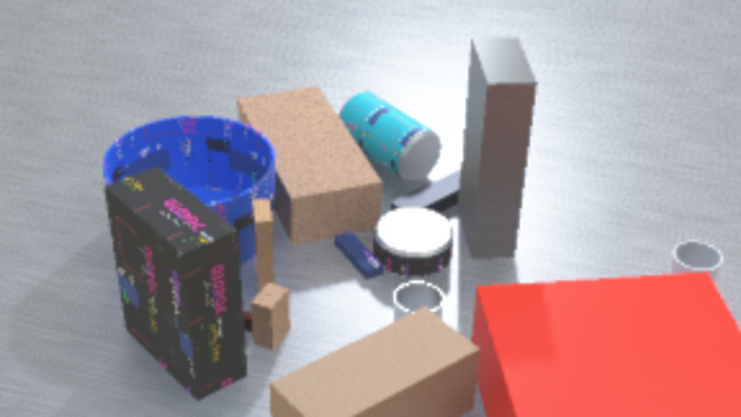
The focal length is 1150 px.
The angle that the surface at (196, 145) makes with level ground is 87°.
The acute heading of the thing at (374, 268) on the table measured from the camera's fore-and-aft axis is 30°.
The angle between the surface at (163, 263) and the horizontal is 90°.
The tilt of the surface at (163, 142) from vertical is 2°.
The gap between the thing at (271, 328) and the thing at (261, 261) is 0.051 metres.
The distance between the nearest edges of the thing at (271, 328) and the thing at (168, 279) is 0.030 metres.
